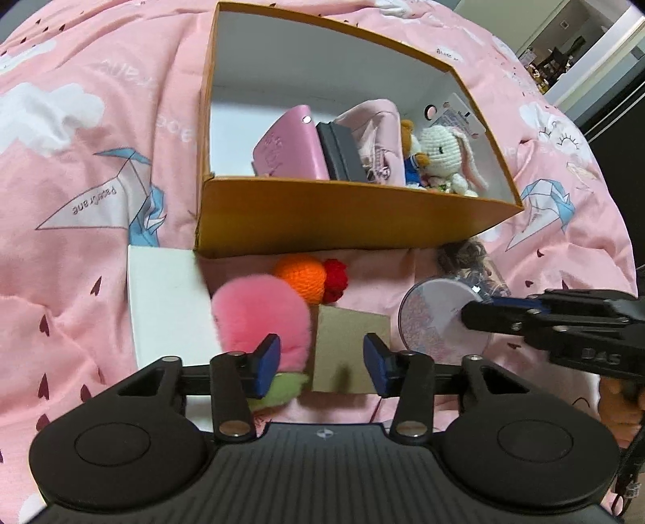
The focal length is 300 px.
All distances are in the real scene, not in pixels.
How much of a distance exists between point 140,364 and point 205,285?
0.266ft

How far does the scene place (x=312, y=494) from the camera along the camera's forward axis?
0.04 metres

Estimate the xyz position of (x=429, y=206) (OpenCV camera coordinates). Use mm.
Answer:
(79, -47, 215)

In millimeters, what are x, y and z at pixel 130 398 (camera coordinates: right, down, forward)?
(-50, 34, 61)

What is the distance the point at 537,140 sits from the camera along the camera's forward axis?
38.8cm

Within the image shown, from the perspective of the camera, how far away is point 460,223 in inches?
10.52

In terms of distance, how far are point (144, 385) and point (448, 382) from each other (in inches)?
3.88

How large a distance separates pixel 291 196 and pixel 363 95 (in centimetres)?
27.2

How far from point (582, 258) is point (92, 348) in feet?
1.76

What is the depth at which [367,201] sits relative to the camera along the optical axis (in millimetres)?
189

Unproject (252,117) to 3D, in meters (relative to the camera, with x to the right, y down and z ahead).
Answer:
(-0.078, -0.167, 0.295)

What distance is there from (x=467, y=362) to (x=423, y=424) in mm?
40

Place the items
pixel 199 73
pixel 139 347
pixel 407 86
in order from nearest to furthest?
pixel 139 347, pixel 199 73, pixel 407 86

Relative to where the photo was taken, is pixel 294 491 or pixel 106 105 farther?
pixel 106 105

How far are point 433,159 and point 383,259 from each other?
0.388ft

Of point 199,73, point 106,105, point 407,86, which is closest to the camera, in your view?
point 106,105

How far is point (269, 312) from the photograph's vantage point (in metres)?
0.18

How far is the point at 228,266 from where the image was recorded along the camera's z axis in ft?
0.78

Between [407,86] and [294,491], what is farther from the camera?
[407,86]

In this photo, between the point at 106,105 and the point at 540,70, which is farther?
the point at 540,70

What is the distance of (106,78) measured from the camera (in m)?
0.18

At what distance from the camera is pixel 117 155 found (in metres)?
0.19

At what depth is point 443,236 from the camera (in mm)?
303
